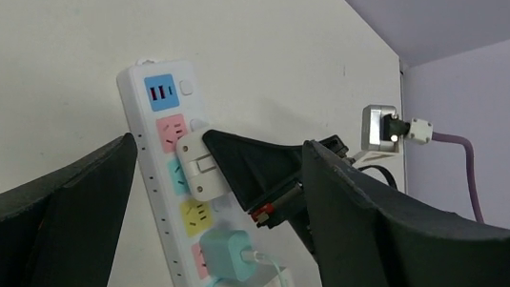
Question: A hand reaching in from which edge of the photo is less likely to knock the white plastic power strip, right or left?
Answer: right

Question: If you cropped rows off the bottom of the photo one at a time, which of the teal charger or the white plastic power strip would disappear first?
Answer: the teal charger

Question: If the photo were a map with north at the top, would the teal charger be north of the white plastic power strip?
Answer: no

